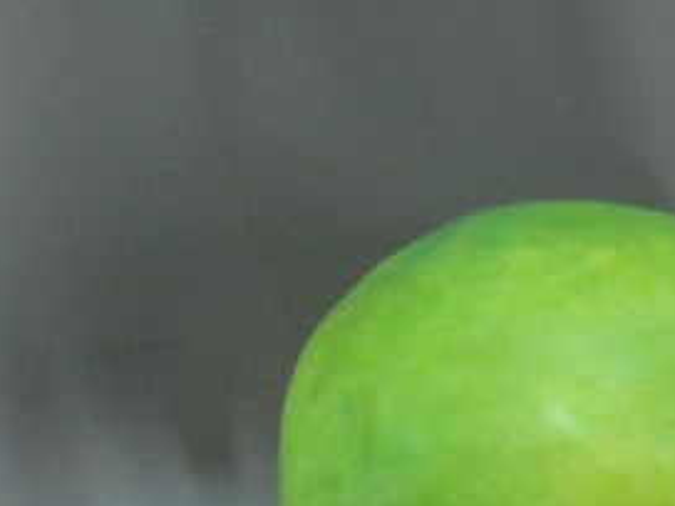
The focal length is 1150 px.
The spot at x=440, y=48 or the spot at x=621, y=323: which one is farther away from the camera? Answer: The spot at x=440, y=48.
The spot at x=23, y=447 is how far from the camera? Answer: 20.2cm.
Distance between the spot at x=363, y=137 and the spot at x=542, y=383 please Answer: 8.2cm.
Any idea how far the spot at x=653, y=422 is from the spot at x=23, y=447? Answer: 11.5cm.
How far into the scene is the spot at x=542, y=383, counting from the camera? Answer: 13.2cm.
please estimate depth for the spot at x=653, y=422 Answer: 13.0cm.
How far away from the viewer does the spot at x=363, y=137 sit? Answer: 20.3cm.
Compute the norm of the vector from the spot at x=440, y=48 to the spot at x=621, y=323. Answer: 8.4cm.
